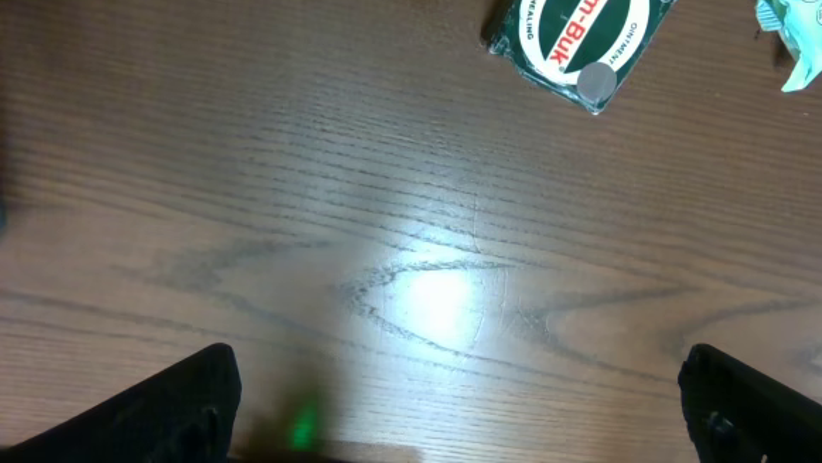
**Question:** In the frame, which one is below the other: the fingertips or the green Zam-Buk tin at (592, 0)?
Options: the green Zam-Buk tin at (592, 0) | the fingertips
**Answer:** the fingertips

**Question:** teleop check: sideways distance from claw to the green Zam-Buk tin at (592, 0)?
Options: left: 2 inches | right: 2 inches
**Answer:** right: 2 inches

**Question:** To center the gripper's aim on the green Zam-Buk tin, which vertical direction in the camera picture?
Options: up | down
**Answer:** up

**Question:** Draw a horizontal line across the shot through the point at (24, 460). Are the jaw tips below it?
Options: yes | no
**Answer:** no

